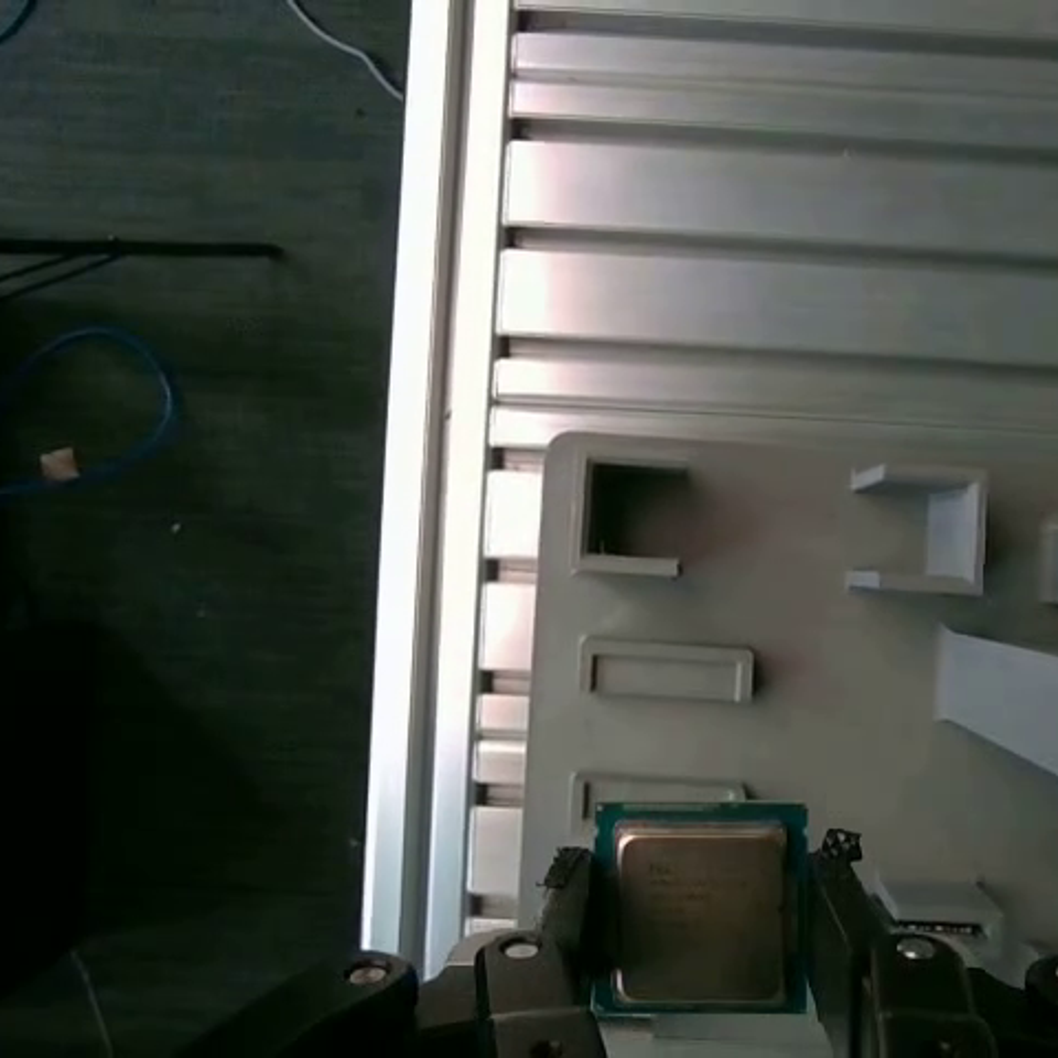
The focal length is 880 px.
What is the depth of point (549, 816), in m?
0.305
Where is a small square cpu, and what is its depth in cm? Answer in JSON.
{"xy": [706, 876], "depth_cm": 14.8}
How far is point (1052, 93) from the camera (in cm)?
31.5
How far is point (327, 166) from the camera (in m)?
1.172
